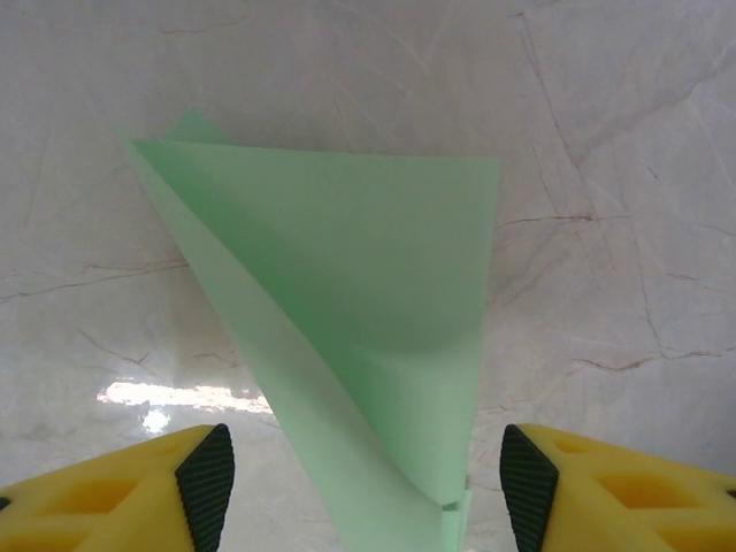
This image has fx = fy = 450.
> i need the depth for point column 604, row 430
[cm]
15.1
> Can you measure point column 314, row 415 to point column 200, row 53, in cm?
9.7
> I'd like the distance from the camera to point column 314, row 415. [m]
0.129
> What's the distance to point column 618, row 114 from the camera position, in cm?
12.4
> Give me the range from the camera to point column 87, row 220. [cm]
10.6
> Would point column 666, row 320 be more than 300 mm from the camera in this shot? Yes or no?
no
